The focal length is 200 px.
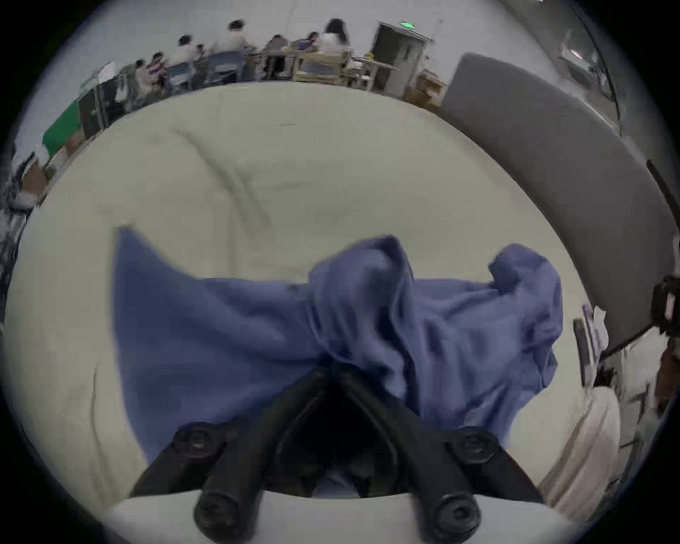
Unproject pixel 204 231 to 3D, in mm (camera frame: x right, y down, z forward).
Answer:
(-126, -38, 157)

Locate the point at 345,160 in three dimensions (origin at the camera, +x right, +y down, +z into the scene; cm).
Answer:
(0.7, -16.2, 26.1)

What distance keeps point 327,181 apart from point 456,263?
0.176 m

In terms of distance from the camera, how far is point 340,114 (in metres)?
0.397

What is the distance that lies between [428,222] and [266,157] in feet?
0.753

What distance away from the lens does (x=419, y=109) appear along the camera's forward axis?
30.29 inches

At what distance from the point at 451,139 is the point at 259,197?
2.235 ft

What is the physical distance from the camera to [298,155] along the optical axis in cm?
24.8

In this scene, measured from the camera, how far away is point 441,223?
0.756 feet

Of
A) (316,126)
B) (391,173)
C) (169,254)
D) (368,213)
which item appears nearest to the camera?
(169,254)

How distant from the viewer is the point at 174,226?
15.3 centimetres

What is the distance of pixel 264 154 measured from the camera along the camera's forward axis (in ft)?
0.777

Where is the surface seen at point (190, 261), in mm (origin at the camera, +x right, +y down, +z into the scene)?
(-127, -9, 140)

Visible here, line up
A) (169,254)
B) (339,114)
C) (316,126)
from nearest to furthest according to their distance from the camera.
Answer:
(169,254) → (316,126) → (339,114)

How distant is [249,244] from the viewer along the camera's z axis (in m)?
0.161

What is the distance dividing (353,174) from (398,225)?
98 millimetres

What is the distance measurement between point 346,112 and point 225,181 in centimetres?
40.8

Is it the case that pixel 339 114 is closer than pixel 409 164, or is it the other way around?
pixel 409 164

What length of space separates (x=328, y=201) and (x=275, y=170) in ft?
0.280

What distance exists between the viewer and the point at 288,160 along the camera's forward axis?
0.777ft

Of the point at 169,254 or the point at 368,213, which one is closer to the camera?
the point at 169,254

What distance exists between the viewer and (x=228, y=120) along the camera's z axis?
0.981ft
